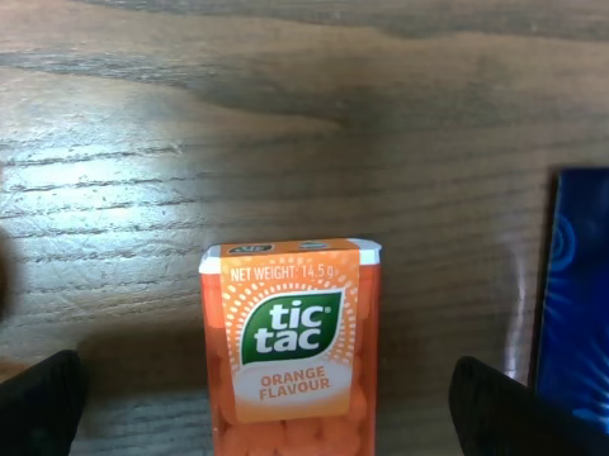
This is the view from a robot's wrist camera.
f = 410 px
**Quick one: fingertip distance to the orange box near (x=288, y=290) (metres)?**
about 0.027 metres

**whats the distance gripper tips -> the blue gum pack
(Unit: metres)**
about 0.076 metres

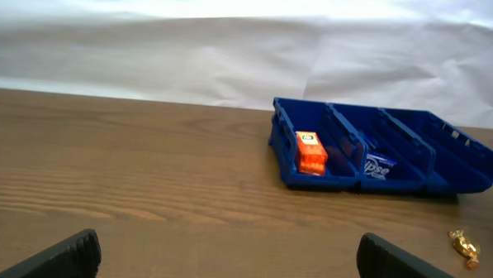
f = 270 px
**Quick one: fingertip distance to the orange candy near (x=312, y=155) (metres)?**
about 0.334 metres

**whats the distance gripper tips -> the gold candy near (x=466, y=245)
(Unit: metres)**
about 0.376 metres

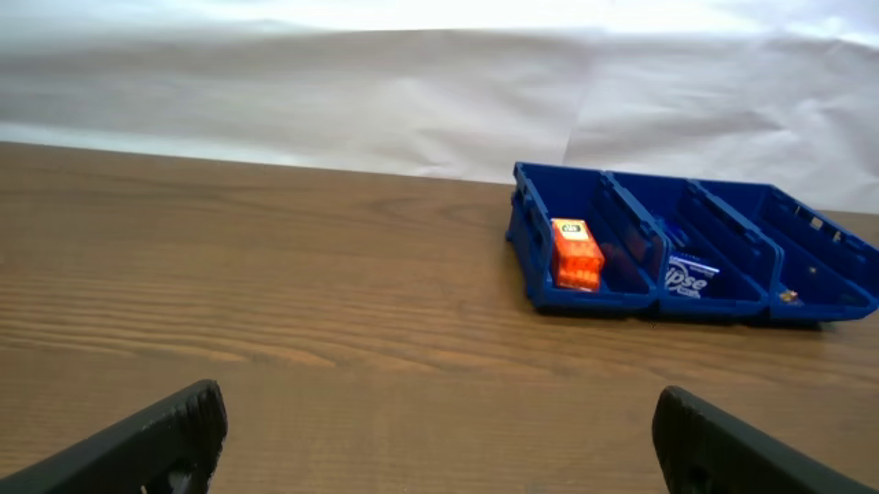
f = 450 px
**Quick one: fingertip distance to the orange box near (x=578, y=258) (metres)?**
about 0.334 metres

